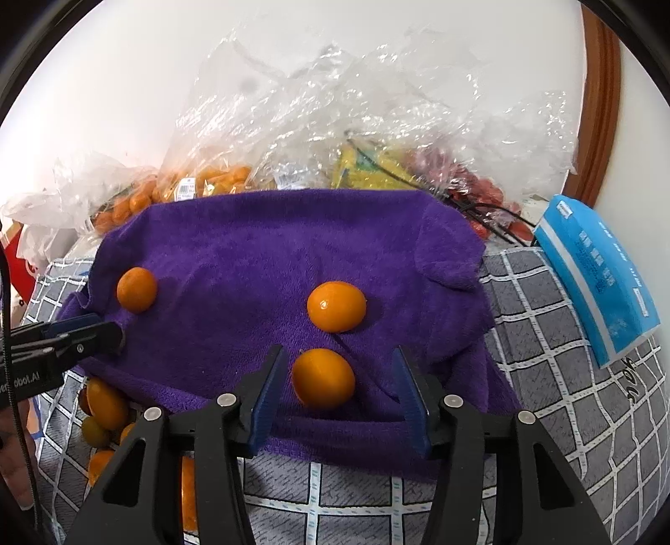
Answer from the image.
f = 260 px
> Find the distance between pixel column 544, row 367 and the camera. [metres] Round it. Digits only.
0.13
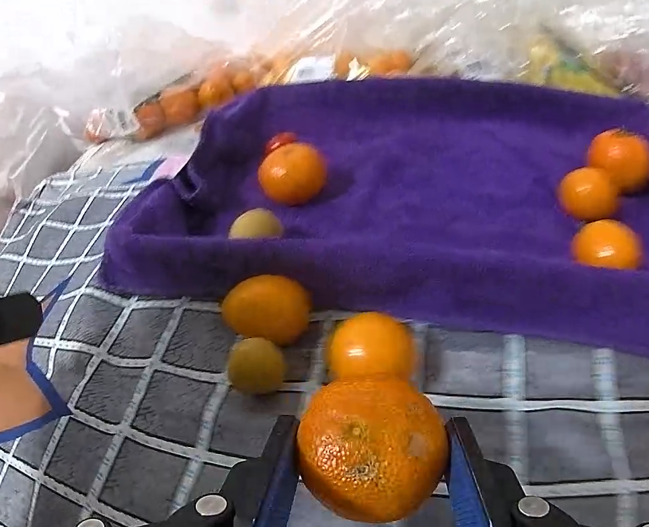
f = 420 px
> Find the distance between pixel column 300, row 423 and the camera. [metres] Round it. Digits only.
0.11
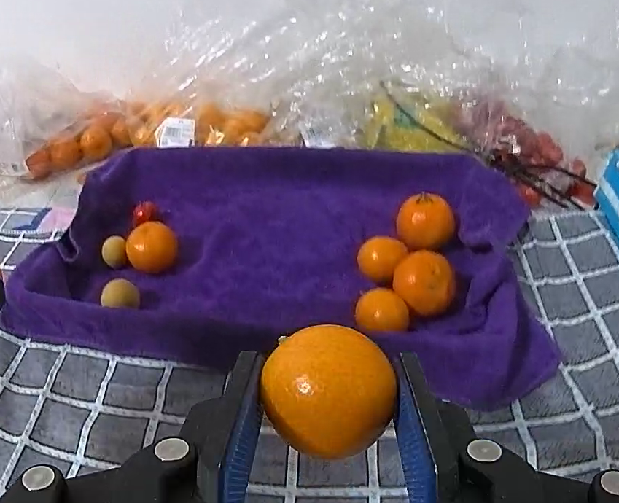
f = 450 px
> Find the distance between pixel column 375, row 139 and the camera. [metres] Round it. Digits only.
0.42
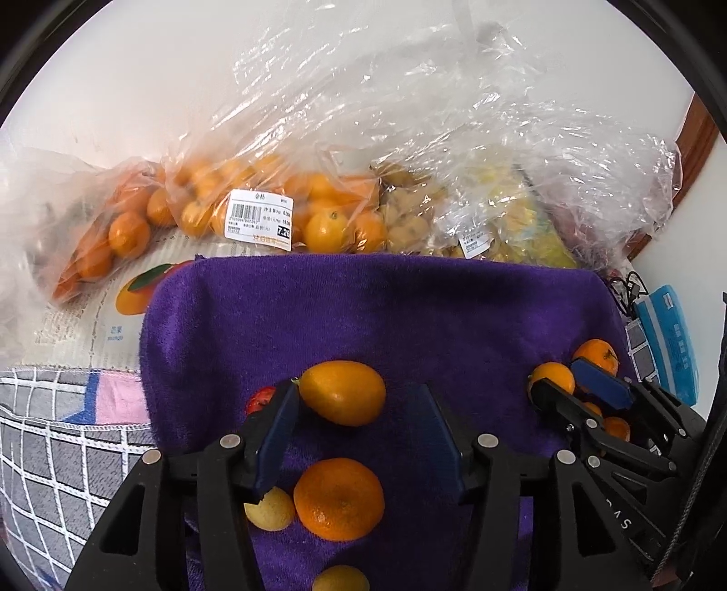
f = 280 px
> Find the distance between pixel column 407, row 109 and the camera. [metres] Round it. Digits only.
0.16
